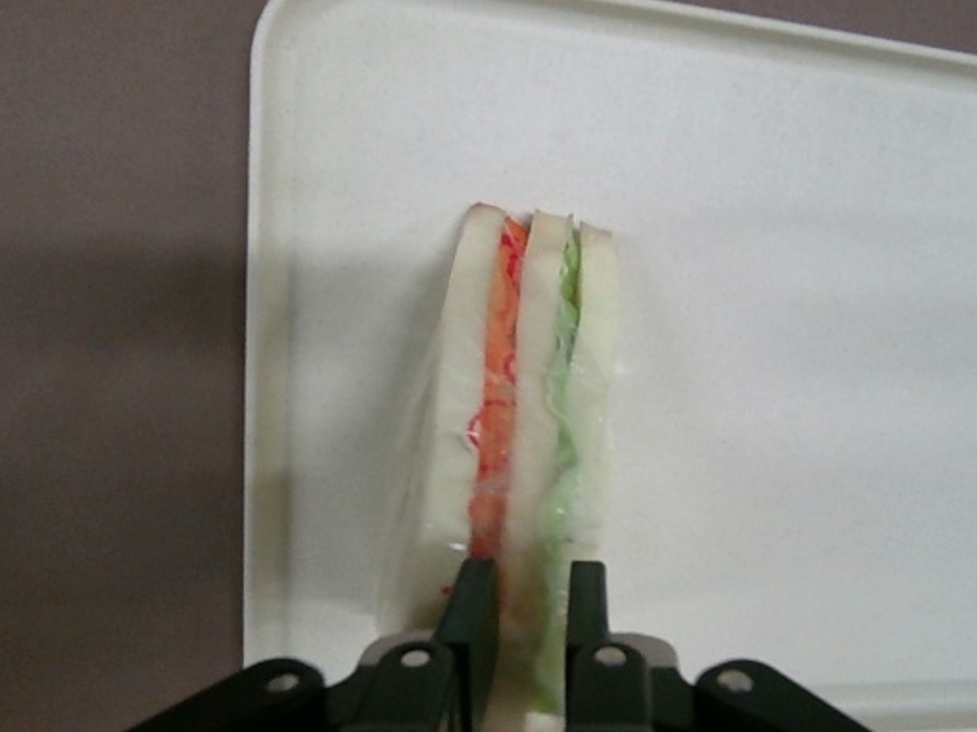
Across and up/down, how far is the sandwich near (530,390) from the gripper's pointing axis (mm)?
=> left 2 mm; up 43 mm
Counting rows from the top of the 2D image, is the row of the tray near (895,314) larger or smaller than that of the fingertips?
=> smaller
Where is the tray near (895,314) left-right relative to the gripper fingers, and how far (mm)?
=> right 127 mm
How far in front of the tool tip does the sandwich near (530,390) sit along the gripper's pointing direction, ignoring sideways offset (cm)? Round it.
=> around 2 cm
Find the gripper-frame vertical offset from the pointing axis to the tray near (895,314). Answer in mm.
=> up 50 mm
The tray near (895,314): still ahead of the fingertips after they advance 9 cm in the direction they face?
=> yes
